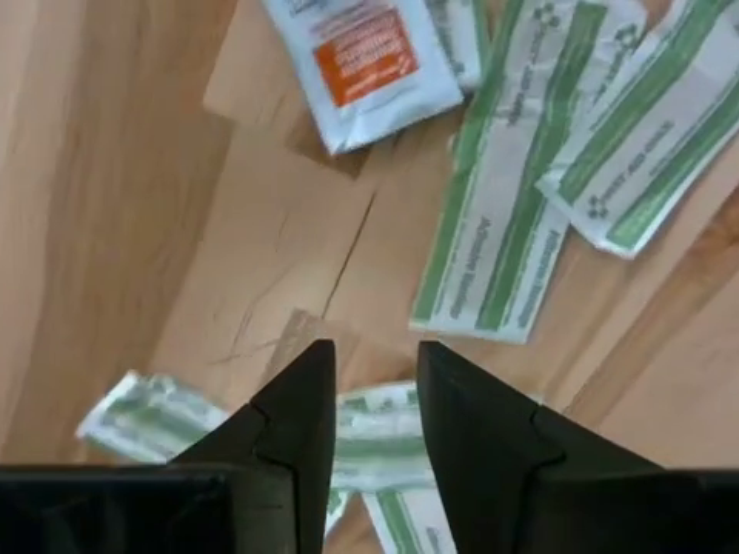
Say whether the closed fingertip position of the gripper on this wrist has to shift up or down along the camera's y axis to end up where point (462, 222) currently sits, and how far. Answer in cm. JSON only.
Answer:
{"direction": "up", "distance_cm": 3.5}

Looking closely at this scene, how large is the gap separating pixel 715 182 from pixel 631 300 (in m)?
0.04

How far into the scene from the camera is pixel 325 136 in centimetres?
12.4

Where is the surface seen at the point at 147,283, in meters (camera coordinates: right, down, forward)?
(-0.064, 0.002, 0.138)

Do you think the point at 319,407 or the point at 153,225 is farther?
the point at 153,225

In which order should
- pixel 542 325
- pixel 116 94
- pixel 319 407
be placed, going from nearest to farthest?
pixel 319 407 < pixel 116 94 < pixel 542 325

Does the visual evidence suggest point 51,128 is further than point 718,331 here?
No

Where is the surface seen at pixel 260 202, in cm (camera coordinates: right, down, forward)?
(-2.9, -2.0, 13.2)

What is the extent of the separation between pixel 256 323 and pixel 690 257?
121 millimetres

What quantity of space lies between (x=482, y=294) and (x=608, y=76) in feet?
0.20

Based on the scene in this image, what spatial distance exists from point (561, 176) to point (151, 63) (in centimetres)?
10.6

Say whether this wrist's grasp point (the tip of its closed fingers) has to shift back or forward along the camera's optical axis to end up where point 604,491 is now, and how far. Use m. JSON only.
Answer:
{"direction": "back", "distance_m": 0.061}

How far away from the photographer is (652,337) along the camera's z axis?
0.490ft

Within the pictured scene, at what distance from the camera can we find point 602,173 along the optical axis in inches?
5.17

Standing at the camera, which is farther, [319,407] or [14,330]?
[14,330]

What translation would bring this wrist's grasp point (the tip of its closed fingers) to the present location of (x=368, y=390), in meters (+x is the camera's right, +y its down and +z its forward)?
(-0.002, 0.014, 0.042)

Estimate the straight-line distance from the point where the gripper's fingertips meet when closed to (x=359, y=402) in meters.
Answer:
0.05

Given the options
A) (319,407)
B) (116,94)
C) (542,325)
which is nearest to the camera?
(319,407)

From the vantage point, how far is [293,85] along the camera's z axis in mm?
123

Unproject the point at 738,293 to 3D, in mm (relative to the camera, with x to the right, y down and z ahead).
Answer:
(102, 5, 146)

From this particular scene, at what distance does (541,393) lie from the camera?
15.4 centimetres

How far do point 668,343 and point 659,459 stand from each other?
0.135ft

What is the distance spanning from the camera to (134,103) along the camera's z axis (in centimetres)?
12.2

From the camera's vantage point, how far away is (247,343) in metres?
0.14

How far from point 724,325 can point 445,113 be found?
10.1cm

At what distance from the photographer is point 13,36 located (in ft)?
0.38

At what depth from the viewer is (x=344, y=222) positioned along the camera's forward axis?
0.14m
